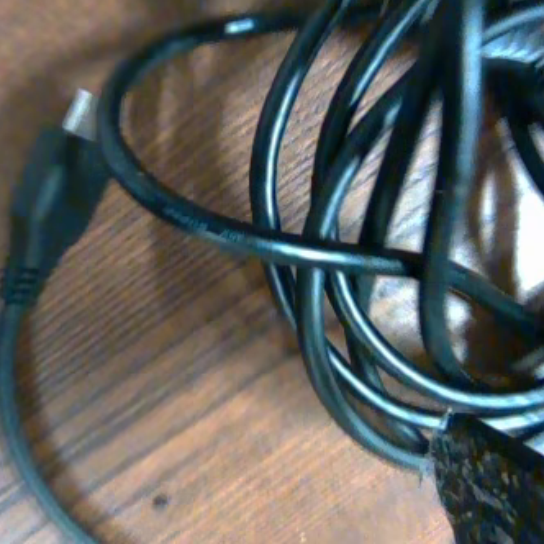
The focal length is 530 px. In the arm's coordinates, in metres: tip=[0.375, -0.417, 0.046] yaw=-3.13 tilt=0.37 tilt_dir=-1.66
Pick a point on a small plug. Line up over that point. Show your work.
Small plug: at (56, 197)
Going straight down, the gripper lands at: (185, 362)
Offset right in the image ≈ -0.031 m
Offset up in the image ≈ 0.042 m
Image right, in the arm's axes = (cos(yaw), sin(yaw)) = (cos(-3.13), sin(-3.13)) = (-1.000, -0.012)
Image up, in the arm's axes = (-sin(yaw), cos(yaw)) = (0.012, -1.000)
Move = offset right · image right + offset up · image up = -0.031 · (-1.000, -0.012) + 0.042 · (0.012, -1.000) = (0.032, -0.042) m
Goal = tip + move = (0.375, -0.417) + (0.032, -0.042) = (0.407, -0.459) m
Distance to move = √(0.032² + (-0.042)²) = 0.053 m
Already lined up (within 0.02 m)? 0.053 ≥ 0.02, so no
